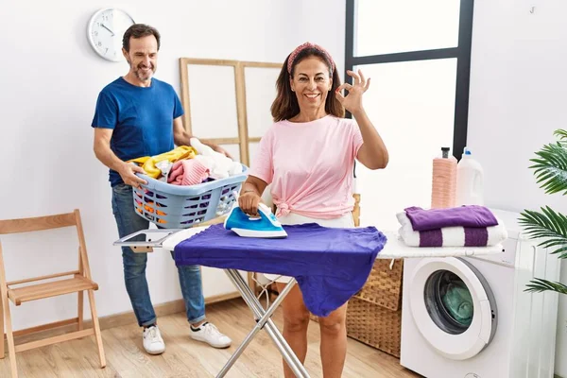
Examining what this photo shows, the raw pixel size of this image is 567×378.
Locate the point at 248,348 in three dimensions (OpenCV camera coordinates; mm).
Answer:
(-185, 832, 2715)

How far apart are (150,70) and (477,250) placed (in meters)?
1.74

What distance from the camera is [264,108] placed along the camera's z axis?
3.49 m

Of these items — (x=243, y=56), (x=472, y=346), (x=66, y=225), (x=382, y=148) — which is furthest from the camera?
(x=243, y=56)

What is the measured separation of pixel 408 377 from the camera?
243 cm

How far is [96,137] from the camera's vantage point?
8.03 feet

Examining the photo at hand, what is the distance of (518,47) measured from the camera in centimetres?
236

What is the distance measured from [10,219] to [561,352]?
269 cm

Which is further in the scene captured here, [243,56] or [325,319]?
[243,56]

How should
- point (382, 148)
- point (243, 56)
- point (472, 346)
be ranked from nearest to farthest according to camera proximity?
point (382, 148) < point (472, 346) < point (243, 56)

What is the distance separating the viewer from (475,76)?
2572 millimetres

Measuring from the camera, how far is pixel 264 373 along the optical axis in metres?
2.47

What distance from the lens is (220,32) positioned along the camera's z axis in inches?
129

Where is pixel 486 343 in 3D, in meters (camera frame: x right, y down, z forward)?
(0.81, 0.62, 2.08)

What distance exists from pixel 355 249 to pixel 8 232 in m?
1.94

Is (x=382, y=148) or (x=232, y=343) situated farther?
(x=232, y=343)

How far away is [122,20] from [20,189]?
3.50ft

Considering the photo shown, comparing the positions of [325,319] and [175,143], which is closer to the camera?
[325,319]

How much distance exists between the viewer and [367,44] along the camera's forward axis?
331 cm

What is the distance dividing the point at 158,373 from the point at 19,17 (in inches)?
74.5

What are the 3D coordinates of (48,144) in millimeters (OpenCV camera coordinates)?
(-1247, -238, 2760)

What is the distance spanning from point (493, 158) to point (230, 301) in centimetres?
188

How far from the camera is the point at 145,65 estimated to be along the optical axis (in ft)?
8.11
